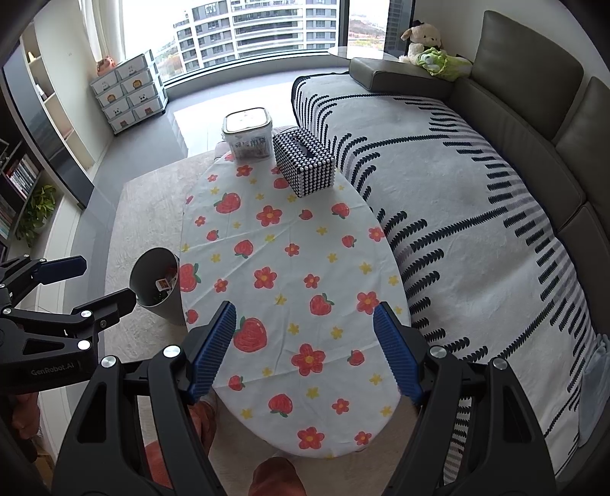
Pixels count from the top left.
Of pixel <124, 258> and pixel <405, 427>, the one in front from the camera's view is pixel <405, 427>.
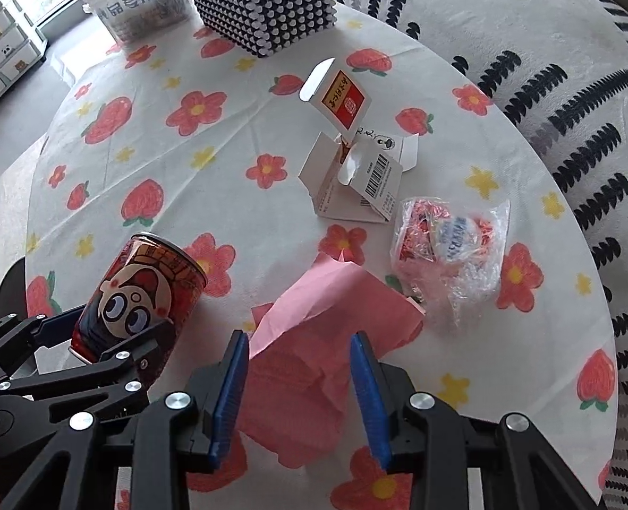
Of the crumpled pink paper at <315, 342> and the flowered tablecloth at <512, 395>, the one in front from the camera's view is the crumpled pink paper.
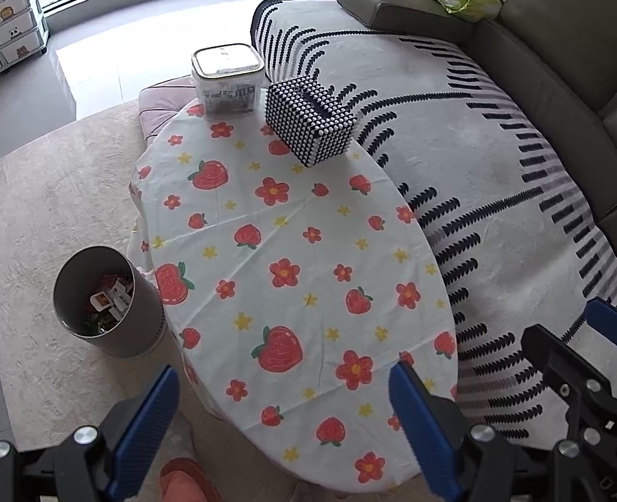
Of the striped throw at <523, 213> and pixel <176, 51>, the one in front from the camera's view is the striped throw at <523, 213>.
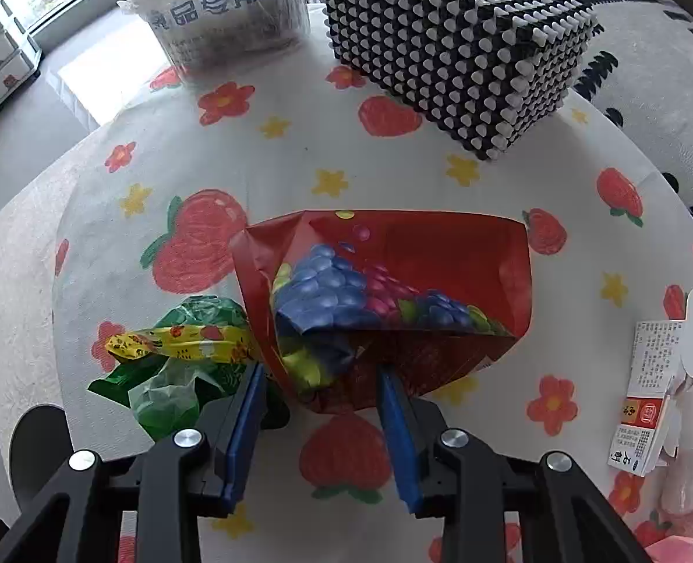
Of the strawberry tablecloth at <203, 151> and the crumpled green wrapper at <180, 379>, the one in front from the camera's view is the crumpled green wrapper.
